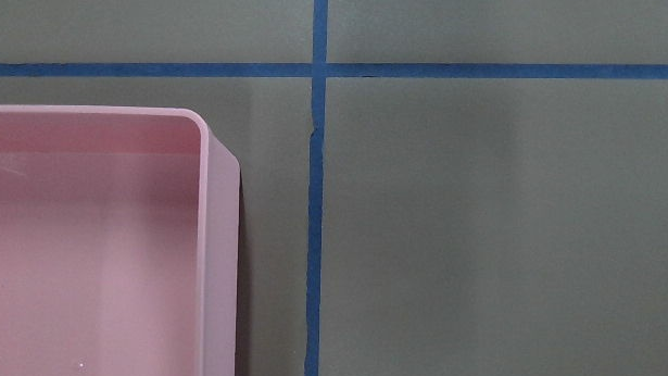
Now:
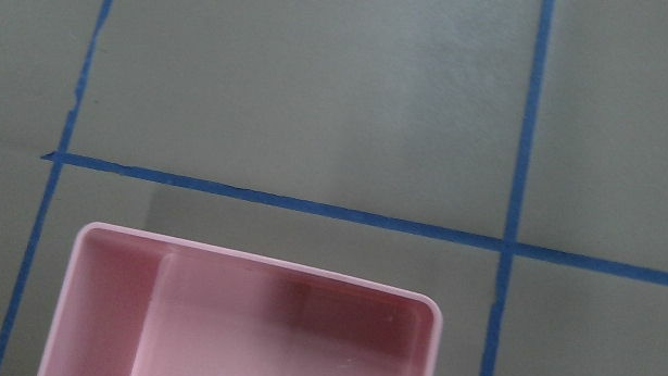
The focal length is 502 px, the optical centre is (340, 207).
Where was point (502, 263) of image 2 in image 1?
[315, 88]
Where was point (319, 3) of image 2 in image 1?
out of view
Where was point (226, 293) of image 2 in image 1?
[20, 183]
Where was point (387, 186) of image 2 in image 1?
[178, 28]
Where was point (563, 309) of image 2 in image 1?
[383, 124]
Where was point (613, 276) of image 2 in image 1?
[429, 79]
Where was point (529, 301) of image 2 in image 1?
[348, 123]
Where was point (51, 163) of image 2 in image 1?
out of view
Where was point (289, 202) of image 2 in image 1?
[72, 68]
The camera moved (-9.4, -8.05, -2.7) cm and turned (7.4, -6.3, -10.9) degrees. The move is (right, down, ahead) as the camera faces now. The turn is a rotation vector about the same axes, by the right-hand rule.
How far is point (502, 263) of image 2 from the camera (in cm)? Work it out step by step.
In image 1: (315, 88)
Lens distortion: small
Corrected for the turn = (315, 88) rotated by (-7.4, 6.3, 10.9) degrees = (386, 157)
Parallax in x = 386 - 502 = -116 px
Pixels from centre = 386 - 340 = 46 px
Depth = (focal length * move right - pixels from centre * move ahead) / parallax = (502 * (-9.4) - 46 * (-2.7)) / (-116) = (-4718.8 - (-124.2)) / (-116) = -4594.6 / (-116) = 39.6 cm
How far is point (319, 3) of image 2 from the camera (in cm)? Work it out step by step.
In image 1: out of view, so can't triangulate
Depth ≈ 45.6 cm
